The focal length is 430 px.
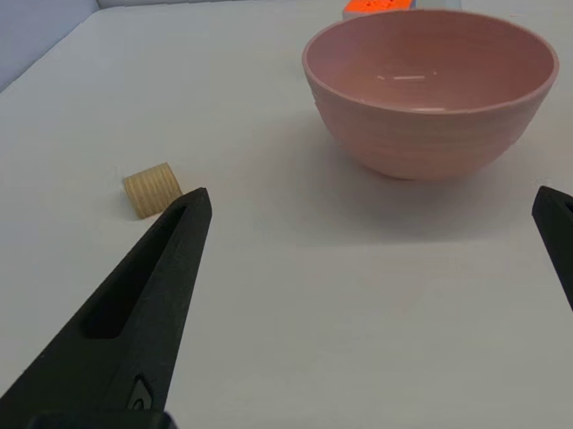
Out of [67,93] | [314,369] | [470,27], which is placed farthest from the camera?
[67,93]

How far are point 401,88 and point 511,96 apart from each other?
0.082 m

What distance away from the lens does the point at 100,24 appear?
0.570m

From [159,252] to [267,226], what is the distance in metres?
0.162

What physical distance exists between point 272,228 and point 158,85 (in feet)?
0.766

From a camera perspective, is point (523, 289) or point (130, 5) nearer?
point (523, 289)

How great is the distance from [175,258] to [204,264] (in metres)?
0.150

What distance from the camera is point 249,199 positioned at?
28.3 centimetres

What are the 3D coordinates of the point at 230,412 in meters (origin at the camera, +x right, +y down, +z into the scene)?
(-0.023, 0.082, 0.182)

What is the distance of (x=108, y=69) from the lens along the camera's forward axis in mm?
462

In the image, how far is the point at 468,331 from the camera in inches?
7.50

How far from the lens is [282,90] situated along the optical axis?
0.389m

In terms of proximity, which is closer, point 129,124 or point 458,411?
point 458,411

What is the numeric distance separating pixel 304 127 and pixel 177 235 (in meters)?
0.250

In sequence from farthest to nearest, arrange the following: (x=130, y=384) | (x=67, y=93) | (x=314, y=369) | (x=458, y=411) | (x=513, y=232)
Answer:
(x=67, y=93)
(x=513, y=232)
(x=314, y=369)
(x=458, y=411)
(x=130, y=384)

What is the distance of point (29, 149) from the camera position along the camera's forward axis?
360 mm

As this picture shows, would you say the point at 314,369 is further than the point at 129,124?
No

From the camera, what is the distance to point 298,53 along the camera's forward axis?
447 millimetres

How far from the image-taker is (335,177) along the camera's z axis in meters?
0.288

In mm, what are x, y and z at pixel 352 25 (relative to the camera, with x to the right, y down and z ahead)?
(46, -132, 297)

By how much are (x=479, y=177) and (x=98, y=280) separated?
23.6 centimetres

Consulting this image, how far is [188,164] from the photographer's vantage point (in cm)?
32.1

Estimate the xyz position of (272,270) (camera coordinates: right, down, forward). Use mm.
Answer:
(-7, 30, 235)
